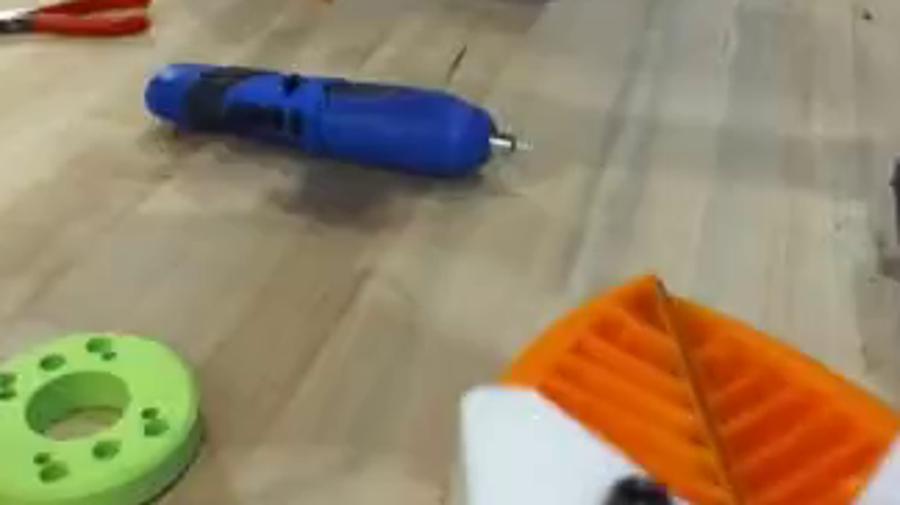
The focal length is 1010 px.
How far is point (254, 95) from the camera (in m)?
0.57
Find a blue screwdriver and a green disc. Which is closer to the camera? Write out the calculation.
Blue screwdriver: pixel (406, 129), depth ≈ 53.7 cm
Green disc: pixel (98, 375), depth ≈ 39.7 cm
Comparison: 39.7 < 53.7
Answer: green disc
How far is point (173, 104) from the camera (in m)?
0.59
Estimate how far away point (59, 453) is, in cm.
36.0
